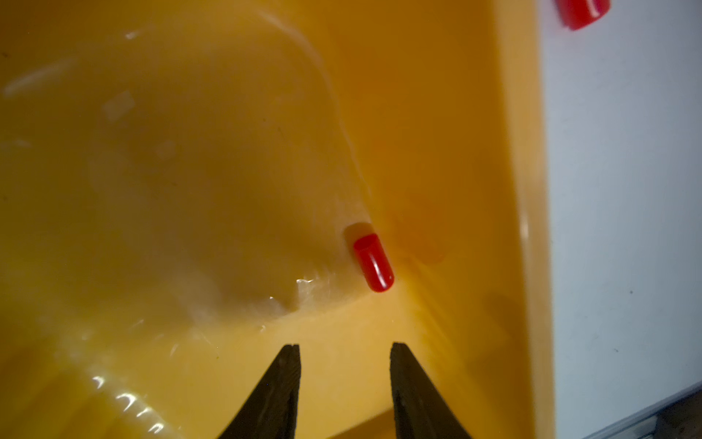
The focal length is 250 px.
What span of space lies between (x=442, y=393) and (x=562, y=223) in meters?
0.11

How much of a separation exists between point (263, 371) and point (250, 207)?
7.9cm

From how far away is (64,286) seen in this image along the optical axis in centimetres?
9.1

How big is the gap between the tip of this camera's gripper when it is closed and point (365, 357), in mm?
40

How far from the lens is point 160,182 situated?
85 mm

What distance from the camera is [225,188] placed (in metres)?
0.09

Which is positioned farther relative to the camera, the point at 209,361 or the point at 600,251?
the point at 600,251

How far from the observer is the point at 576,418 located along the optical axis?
19.4cm

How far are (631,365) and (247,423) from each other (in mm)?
272

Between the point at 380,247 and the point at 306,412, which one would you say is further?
the point at 306,412

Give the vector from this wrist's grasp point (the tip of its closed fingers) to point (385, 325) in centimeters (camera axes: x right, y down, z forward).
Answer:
(1.9, 0.1, 2.9)

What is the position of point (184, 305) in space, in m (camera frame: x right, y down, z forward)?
(-0.067, 0.034, 0.102)

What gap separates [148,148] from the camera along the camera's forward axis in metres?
0.08

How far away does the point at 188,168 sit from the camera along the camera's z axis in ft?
0.28

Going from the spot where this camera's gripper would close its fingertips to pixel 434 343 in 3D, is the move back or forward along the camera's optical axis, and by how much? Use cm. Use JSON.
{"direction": "forward", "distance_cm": 4.0}

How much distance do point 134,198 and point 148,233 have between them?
0.01m

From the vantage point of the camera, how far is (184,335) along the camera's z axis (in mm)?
106

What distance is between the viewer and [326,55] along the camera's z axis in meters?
0.08

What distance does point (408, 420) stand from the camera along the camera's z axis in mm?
78

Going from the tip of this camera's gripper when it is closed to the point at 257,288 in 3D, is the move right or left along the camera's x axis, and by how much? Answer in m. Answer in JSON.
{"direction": "left", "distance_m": 0.038}

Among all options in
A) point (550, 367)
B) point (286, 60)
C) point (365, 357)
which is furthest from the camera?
point (550, 367)

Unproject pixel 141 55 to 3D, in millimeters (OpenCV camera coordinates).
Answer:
(-61, -45, 73)

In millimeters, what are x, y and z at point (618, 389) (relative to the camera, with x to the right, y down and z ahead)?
(211, 125, 190)

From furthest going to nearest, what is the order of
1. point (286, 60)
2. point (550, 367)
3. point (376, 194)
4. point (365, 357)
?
1. point (550, 367)
2. point (365, 357)
3. point (376, 194)
4. point (286, 60)

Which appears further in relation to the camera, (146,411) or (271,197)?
(146,411)

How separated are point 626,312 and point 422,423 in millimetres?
191

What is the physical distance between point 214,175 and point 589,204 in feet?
0.57
